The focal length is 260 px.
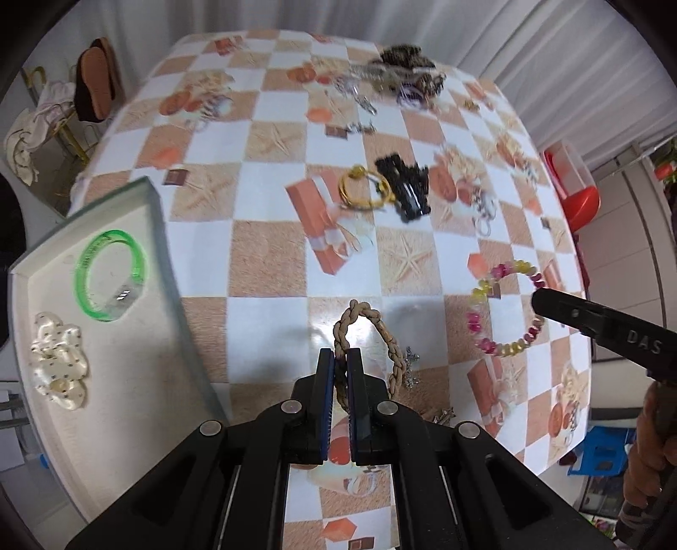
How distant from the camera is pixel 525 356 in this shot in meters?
0.253

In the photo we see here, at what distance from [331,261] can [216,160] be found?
154mm

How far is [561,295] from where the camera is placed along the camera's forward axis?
5.02 inches

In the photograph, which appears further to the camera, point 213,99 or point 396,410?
point 213,99

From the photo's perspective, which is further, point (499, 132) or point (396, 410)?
point (499, 132)

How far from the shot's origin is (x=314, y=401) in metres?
0.083

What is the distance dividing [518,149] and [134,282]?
0.600 m

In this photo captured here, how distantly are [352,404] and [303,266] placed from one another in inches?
5.73

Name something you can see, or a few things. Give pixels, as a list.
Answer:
- braided tan bracelet (383, 339)
- green bangle (111, 274)
- yellow cord bracelet (364, 191)
- cream polka-dot bow (59, 366)

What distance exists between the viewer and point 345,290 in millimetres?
217

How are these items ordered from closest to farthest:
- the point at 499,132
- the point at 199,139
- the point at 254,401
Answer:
the point at 254,401 → the point at 199,139 → the point at 499,132

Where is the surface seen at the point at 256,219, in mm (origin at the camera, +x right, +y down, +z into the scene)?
(-73, -60, 212)

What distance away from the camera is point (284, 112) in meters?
0.248

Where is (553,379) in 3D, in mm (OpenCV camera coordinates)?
(296, 126, 259)

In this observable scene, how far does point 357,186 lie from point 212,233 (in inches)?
5.68

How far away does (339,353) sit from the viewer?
5.00 inches

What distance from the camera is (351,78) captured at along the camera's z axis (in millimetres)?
295

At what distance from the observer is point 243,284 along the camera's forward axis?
19.7 cm
